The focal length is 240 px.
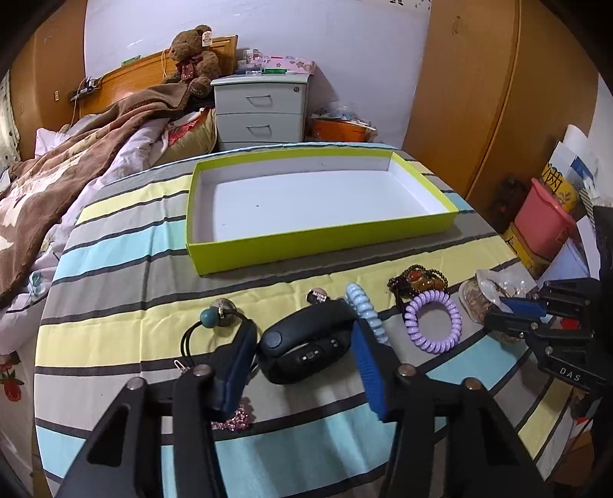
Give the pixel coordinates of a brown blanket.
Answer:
(58, 180)

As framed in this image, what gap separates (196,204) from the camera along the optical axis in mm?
218

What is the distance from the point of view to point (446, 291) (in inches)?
7.34

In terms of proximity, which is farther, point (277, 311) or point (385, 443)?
point (277, 311)

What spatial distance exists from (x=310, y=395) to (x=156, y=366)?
10.6 centimetres

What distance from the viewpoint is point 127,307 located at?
152mm

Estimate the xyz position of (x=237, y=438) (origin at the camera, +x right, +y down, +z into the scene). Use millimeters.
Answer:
(-39, 103, 107)

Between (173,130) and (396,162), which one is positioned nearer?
(396,162)

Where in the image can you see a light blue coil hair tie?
[364, 310]

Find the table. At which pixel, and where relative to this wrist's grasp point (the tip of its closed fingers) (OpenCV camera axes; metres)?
(115, 245), offset (-0.201, -0.054, 0.063)

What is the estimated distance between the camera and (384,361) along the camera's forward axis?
8.1 centimetres

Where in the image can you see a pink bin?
[544, 226]

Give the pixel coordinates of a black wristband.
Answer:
(307, 349)

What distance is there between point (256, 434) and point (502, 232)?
1.107 metres

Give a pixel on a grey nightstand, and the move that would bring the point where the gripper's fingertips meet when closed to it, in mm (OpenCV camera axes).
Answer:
(264, 111), offset (-159, -670, 698)

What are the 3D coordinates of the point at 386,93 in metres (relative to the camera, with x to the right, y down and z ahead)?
(0.496, -1.008, 1.064)

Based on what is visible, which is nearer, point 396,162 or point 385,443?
point 385,443

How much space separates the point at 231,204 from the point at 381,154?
9.01 inches

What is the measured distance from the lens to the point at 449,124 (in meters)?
0.697

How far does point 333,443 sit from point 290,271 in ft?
0.434

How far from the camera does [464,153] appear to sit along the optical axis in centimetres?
63.3

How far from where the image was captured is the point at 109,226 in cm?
21.3

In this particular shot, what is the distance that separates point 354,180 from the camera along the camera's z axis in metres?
0.297
